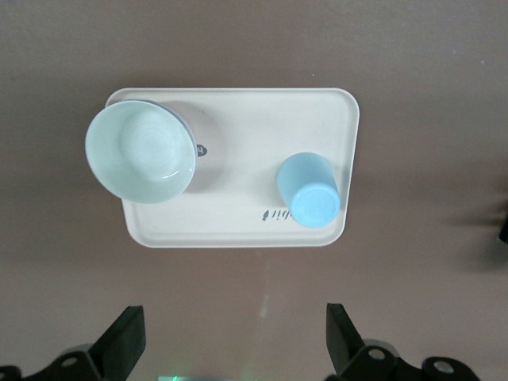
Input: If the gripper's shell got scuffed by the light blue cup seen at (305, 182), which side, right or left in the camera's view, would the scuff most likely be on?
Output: Right.
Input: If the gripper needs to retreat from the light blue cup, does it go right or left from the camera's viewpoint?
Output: Left.
